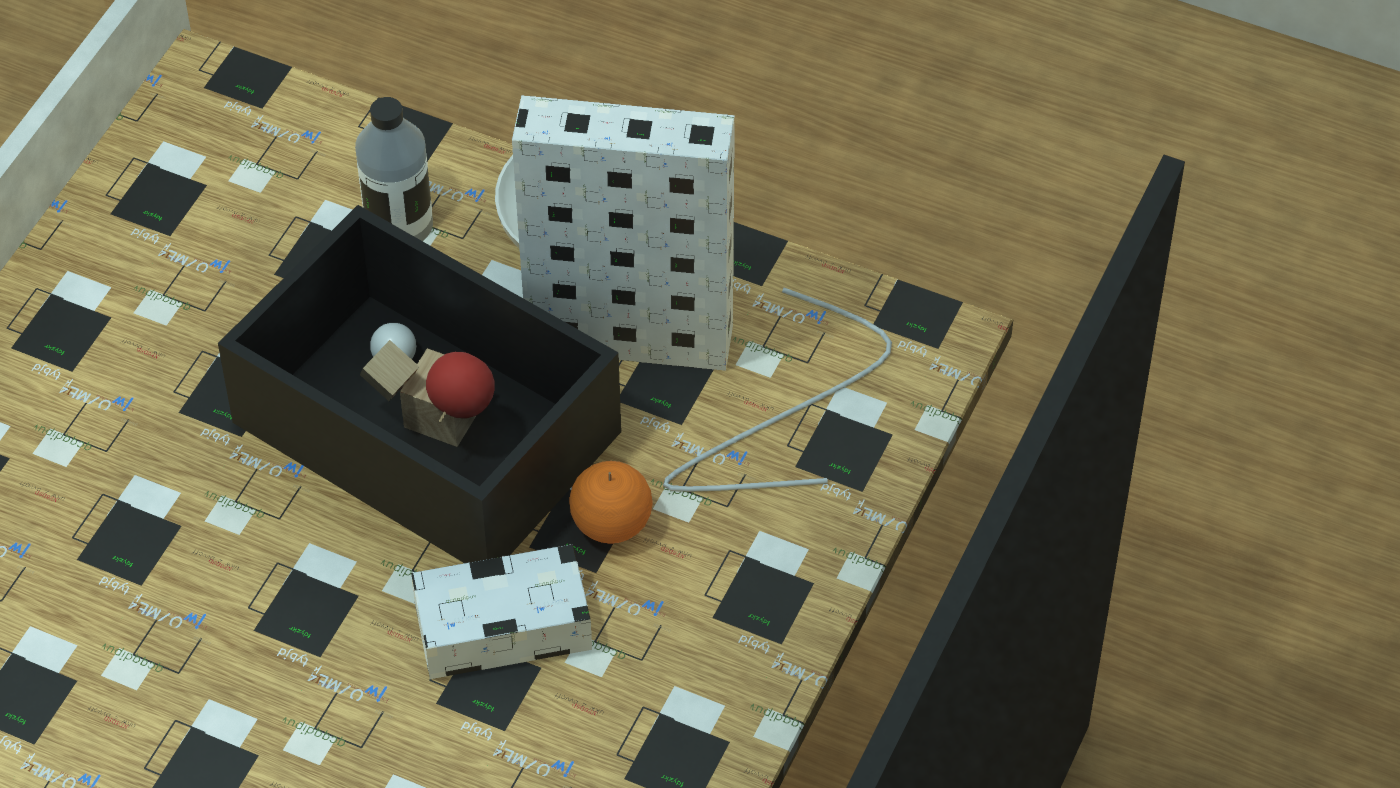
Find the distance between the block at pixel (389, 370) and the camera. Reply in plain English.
The camera is 3.05 m from the block at pixel (389, 370).
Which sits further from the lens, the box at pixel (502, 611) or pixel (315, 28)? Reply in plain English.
Pixel (315, 28), by depth.
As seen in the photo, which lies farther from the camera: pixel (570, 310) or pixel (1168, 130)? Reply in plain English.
It's pixel (1168, 130).
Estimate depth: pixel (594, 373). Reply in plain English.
Roughly 3.01 m from the viewpoint.
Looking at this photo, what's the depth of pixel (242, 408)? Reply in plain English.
Its depth is about 3.09 m.
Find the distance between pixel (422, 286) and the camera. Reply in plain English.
The depth is 3.14 m.
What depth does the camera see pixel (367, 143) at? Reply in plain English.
Approximately 3.16 m.
